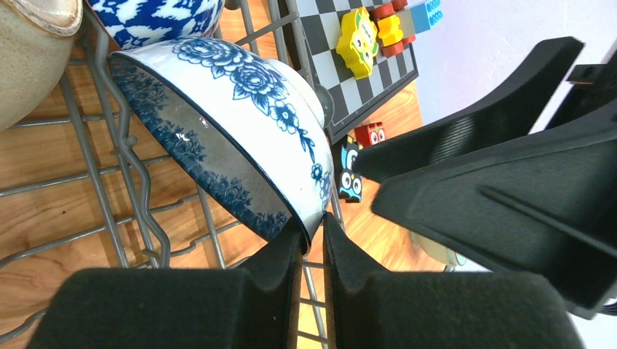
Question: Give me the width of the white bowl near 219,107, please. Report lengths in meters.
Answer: About 0.084 m

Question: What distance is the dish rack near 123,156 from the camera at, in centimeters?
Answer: About 17.3 cm

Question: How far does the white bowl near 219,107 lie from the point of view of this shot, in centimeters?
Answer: About 9.5 cm

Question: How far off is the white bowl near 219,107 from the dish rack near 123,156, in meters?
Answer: About 0.110 m

